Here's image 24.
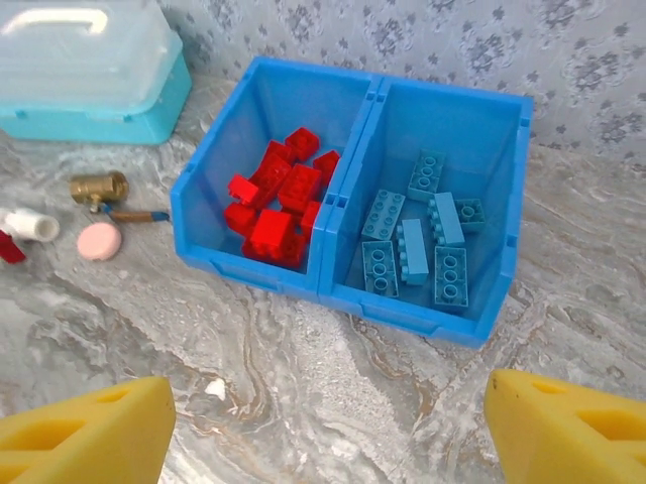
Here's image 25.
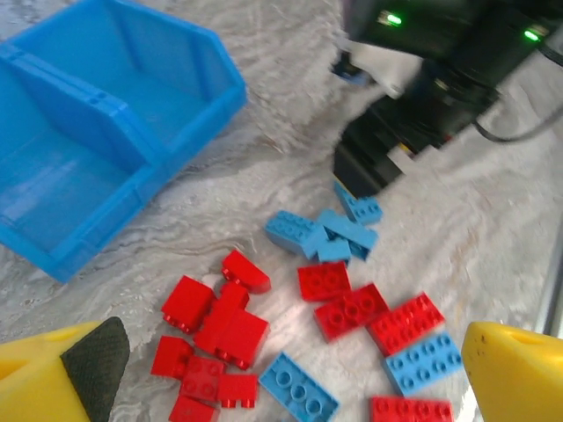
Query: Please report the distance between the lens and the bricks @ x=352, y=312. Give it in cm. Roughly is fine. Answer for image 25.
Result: The camera is separated from the bricks @ x=352, y=312 by 32 centimeters.
